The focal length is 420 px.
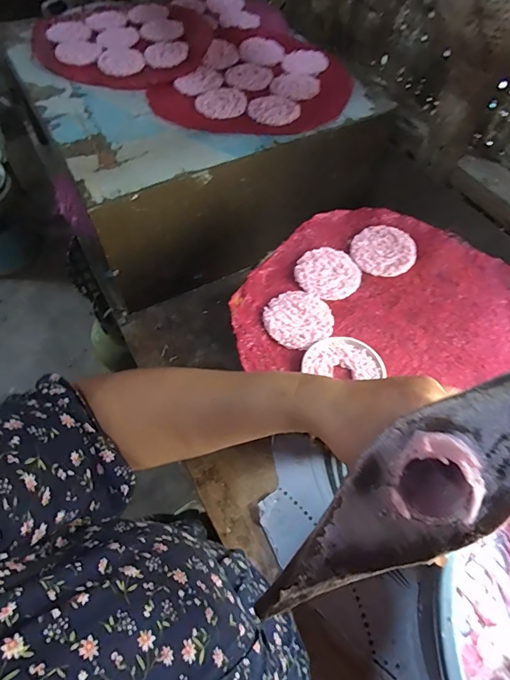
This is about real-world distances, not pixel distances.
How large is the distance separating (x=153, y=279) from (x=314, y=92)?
0.42 metres

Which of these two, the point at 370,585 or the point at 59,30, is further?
the point at 59,30

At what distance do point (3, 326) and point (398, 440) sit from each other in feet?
5.96

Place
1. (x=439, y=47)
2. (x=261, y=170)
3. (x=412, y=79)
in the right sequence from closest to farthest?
1. (x=261, y=170)
2. (x=439, y=47)
3. (x=412, y=79)

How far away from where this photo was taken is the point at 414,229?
1.856 feet

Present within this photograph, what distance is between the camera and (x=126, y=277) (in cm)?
67.7

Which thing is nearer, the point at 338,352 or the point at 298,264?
the point at 338,352

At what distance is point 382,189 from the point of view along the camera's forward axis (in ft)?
2.74

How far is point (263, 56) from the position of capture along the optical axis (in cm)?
75.3

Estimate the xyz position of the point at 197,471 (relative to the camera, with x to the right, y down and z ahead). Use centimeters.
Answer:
(-8.3, 19.0, 60.2)

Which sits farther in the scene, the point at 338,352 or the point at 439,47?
the point at 439,47

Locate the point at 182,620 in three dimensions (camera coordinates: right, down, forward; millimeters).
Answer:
(-44, 170, 254)

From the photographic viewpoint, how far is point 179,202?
61.5 cm

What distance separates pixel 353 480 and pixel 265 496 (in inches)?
15.11

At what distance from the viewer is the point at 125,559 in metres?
0.26

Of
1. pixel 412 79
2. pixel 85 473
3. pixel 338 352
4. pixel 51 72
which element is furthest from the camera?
pixel 412 79

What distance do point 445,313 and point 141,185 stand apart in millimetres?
434

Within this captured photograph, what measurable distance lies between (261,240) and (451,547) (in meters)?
0.64

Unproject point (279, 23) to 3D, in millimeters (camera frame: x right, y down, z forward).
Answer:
(49, -633, 836)

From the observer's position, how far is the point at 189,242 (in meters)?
0.69

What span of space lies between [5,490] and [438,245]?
0.54 m

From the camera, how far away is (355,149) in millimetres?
716

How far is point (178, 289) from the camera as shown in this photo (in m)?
0.77
